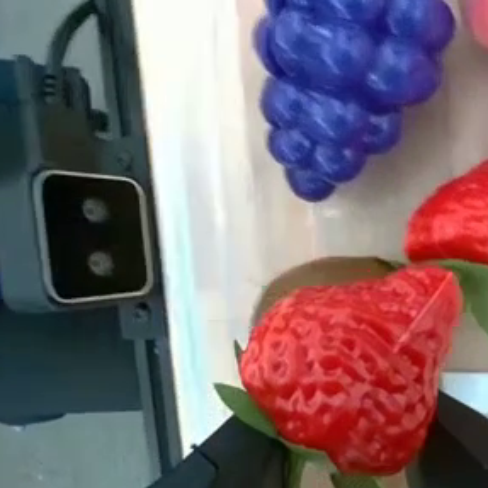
- Report the depth value at the red strawberry at pixel 351,340.
- The red strawberry at pixel 351,340 sits about 0.080m away.
- narrower than 0.06m, the red strawberry at pixel 351,340? Reply YES or NO.
- YES
